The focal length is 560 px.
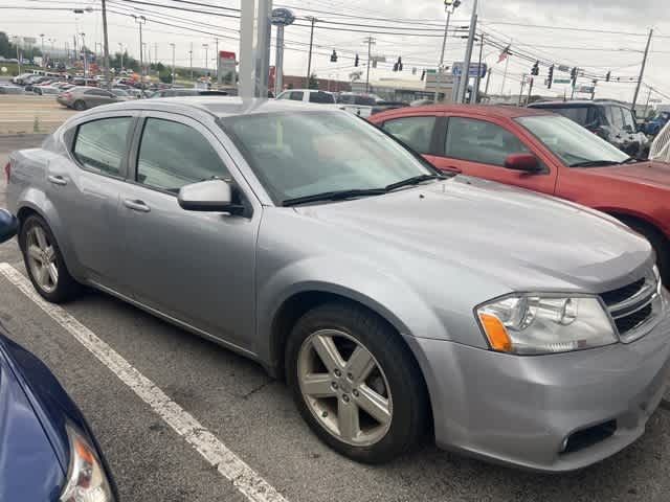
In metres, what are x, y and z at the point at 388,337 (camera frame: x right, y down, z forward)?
(0.22, 0.35, 2.25)

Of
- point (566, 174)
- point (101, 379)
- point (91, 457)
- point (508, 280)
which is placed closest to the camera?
point (91, 457)

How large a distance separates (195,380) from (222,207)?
1127mm

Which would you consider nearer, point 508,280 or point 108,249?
point 508,280

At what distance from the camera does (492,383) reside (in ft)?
6.61

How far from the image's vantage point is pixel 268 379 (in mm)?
3273

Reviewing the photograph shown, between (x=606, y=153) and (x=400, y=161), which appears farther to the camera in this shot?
(x=606, y=153)

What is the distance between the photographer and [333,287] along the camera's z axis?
7.72 ft

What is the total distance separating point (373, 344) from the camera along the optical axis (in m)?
2.27

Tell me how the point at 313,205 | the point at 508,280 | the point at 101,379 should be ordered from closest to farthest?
1. the point at 508,280
2. the point at 313,205
3. the point at 101,379

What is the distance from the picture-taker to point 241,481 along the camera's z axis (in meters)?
2.39

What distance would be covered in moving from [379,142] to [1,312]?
304 cm

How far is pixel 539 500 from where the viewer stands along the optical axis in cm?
232

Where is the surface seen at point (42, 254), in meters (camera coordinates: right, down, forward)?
(-2.22, 0.03, 4.21)

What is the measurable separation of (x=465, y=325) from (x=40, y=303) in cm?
356

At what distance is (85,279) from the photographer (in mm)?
3910

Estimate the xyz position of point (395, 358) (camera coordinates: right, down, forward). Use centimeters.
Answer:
(24, 43, 221)

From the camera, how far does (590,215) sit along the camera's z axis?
2.99 m

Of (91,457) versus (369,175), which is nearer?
(91,457)

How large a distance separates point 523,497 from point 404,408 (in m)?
0.66

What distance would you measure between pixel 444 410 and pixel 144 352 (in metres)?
2.16

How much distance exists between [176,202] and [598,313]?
2.19 meters

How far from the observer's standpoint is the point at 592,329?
6.78 feet
